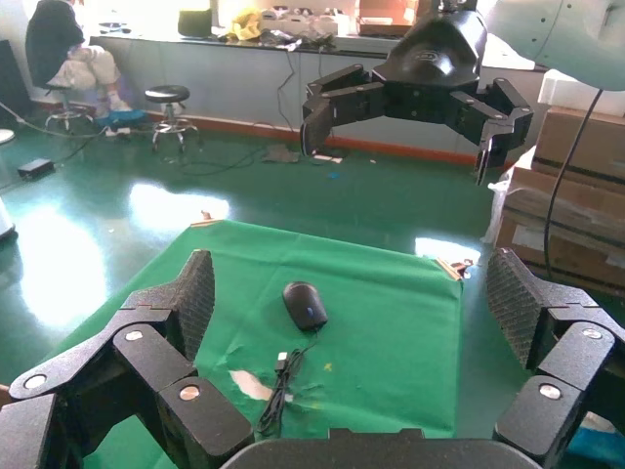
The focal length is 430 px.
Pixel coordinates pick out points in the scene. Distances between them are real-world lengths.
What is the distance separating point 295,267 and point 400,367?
0.903ft

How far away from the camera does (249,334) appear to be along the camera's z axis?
2.146 ft

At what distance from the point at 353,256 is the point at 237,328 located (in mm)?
269

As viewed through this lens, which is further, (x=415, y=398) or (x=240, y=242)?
(x=240, y=242)

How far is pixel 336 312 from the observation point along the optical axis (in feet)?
2.286

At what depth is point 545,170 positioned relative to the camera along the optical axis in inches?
63.47

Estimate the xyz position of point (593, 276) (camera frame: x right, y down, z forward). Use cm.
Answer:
(111.4, 16.5, 163.8)

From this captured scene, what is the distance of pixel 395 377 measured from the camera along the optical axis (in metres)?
0.593

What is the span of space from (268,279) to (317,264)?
0.327 ft

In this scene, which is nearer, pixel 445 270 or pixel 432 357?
pixel 432 357

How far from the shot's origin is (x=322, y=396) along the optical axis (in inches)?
22.24

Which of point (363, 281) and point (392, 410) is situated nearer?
point (392, 410)

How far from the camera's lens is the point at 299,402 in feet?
1.826

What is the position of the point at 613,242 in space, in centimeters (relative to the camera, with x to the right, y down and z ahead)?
(112.8, 3.1, 154.3)

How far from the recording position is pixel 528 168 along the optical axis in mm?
1625

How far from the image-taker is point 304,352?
62.4cm

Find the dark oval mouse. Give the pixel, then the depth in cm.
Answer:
(306, 304), 66.8 cm

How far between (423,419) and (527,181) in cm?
138.2
